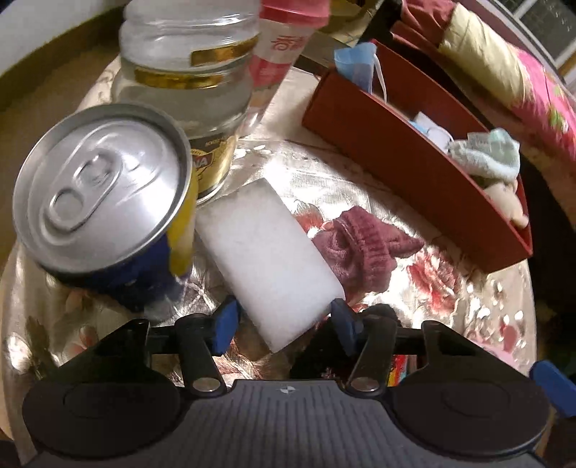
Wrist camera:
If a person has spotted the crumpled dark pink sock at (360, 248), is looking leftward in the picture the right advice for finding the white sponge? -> Yes
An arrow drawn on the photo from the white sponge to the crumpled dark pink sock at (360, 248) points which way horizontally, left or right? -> Right
